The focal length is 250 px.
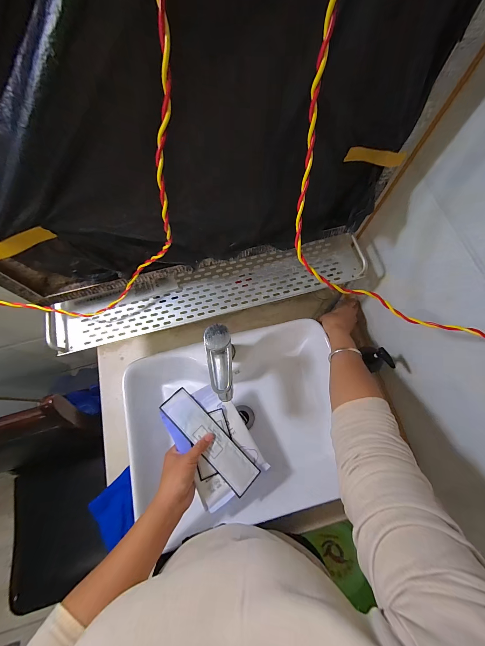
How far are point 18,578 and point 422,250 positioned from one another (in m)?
1.413

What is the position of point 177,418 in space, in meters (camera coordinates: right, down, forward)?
(-0.125, 0.183, 0.482)

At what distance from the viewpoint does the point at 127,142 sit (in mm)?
244

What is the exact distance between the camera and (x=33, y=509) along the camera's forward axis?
2.728 feet

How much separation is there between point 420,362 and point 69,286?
64.3 cm

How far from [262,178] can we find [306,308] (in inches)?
16.56

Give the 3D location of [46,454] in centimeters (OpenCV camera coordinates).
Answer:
(-65.4, 43.9, 84.1)

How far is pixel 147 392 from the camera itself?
55.8cm

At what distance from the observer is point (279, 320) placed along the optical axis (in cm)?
73.1

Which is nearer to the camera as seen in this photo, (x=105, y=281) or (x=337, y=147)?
(x=337, y=147)

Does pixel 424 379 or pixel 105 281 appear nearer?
pixel 105 281

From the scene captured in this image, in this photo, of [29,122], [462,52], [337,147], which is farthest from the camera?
[337,147]

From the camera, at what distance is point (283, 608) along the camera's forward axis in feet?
0.624

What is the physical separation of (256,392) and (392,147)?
21.08 inches

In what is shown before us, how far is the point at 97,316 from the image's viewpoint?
0.465 m

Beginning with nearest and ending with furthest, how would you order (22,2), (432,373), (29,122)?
(22,2) → (29,122) → (432,373)

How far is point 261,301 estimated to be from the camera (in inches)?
18.88

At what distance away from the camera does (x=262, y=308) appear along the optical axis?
0.731 m

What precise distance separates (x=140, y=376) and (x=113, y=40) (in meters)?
0.505

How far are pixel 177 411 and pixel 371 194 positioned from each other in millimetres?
493

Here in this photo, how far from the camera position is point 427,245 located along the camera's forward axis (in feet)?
1.340

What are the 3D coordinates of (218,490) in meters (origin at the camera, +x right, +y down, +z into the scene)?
(-0.044, 0.305, 0.459)

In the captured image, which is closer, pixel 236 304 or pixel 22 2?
pixel 22 2
